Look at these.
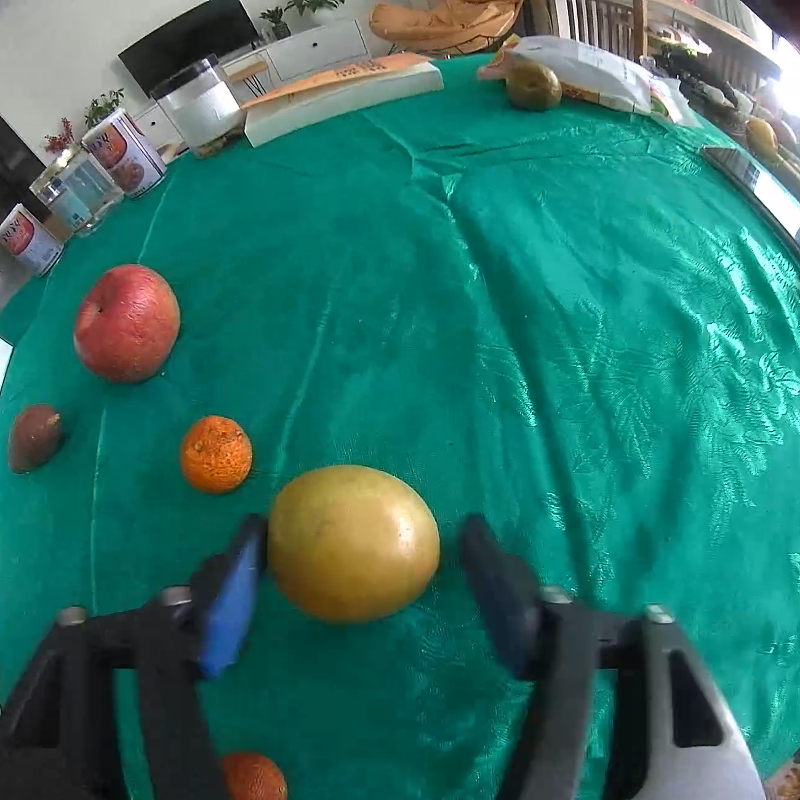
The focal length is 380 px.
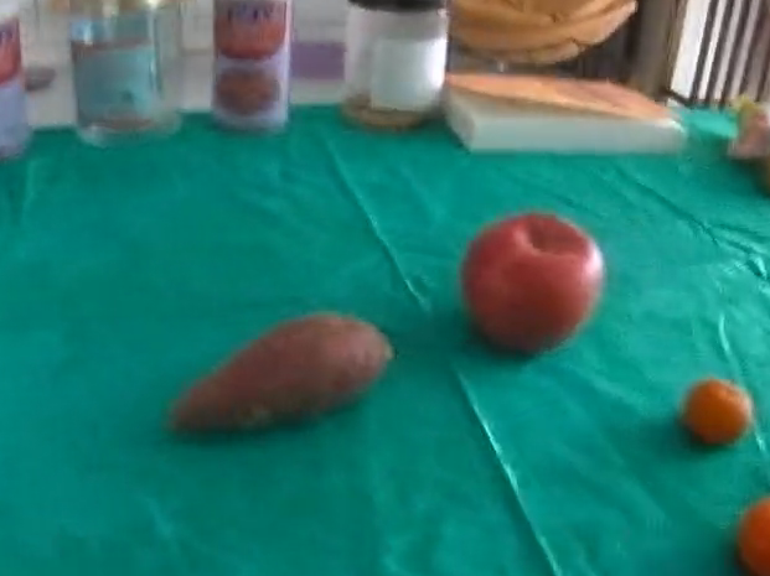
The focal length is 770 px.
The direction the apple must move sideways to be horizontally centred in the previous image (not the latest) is right.
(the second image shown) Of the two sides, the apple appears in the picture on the right.
